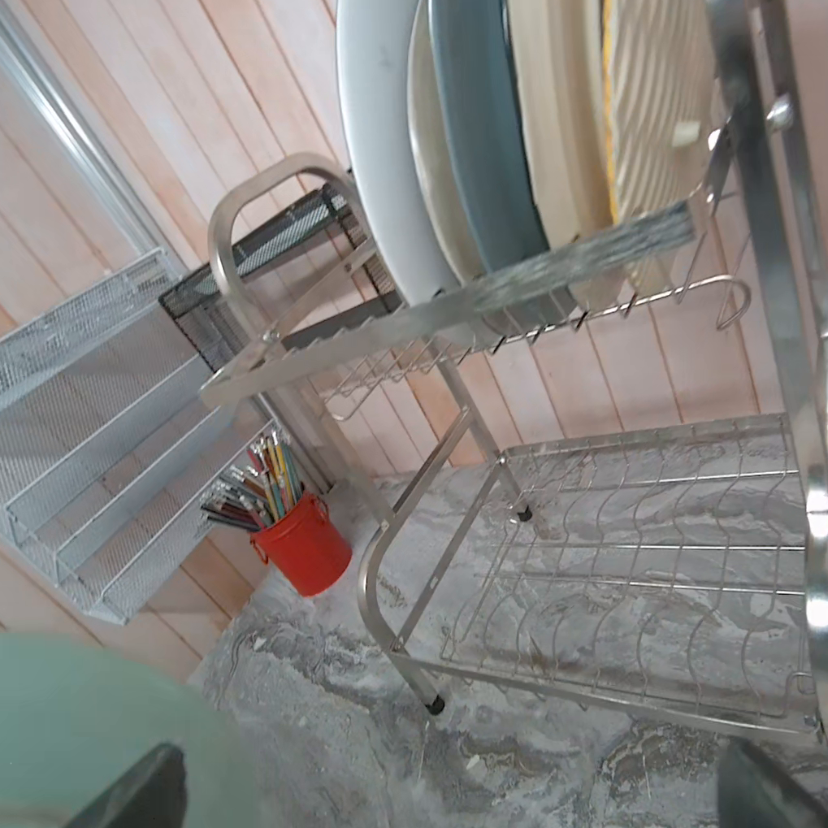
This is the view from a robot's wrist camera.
How far is the dish rack seen at 652,597 from the end effector fingertips? A rough figure will do. Tell me briefly.
=> About 420 mm.
